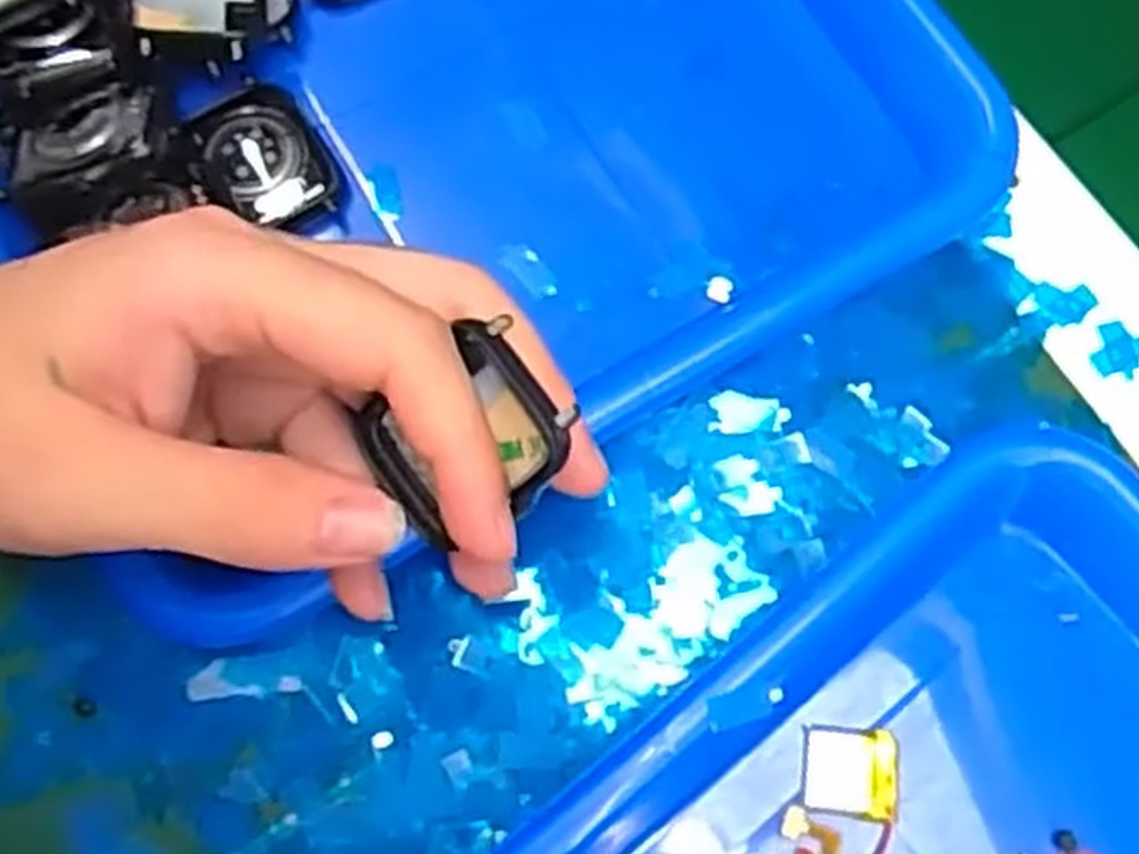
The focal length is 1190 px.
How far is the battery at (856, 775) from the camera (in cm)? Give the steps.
Opposite edges: (801, 774), (900, 774)
Physical size ≈ 2.3 cm
Size in pixels = 900 - 801 = 99 px
Depth = focal length * physical size / size in pixels = 1190 * 2.3 / 99 = 27.6 cm
